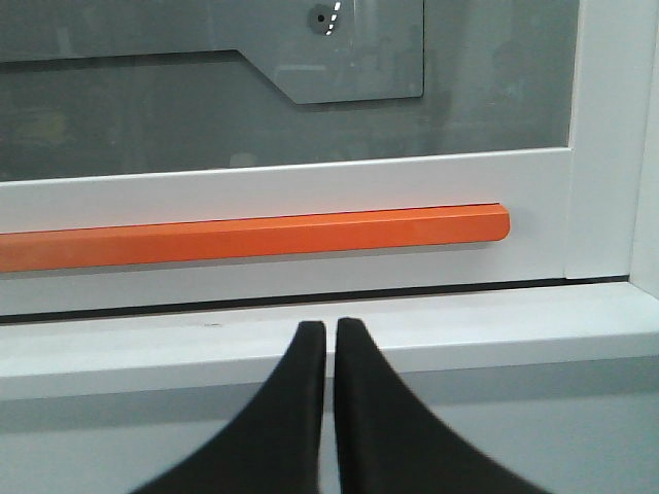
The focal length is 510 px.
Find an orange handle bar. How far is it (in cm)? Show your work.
Position in the image: (258, 237)
Edge pixels: (253, 218), (256, 257)
Apparent size = √((256 - 253)² + (257 - 218)²) = 39 px
Actual size ≈ 3.0 cm
Depth = focal length · actual size / apparent size = 510 · 3.0 / 39 = 39.2 cm
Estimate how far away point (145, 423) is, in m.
0.361
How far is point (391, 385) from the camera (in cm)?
8.9
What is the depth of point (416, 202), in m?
0.388
